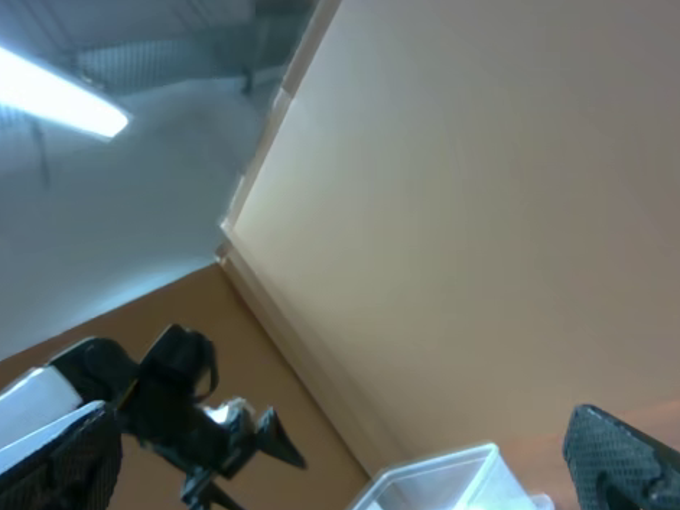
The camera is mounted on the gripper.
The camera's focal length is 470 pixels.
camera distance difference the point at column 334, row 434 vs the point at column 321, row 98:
27.7 centimeters
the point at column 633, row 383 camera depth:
65.8 centimeters
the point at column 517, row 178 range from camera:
64.5 centimeters
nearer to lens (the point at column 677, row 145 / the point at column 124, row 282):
the point at column 677, row 145
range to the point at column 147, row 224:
298.7 centimeters
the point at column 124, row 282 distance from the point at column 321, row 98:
242.1 centimeters
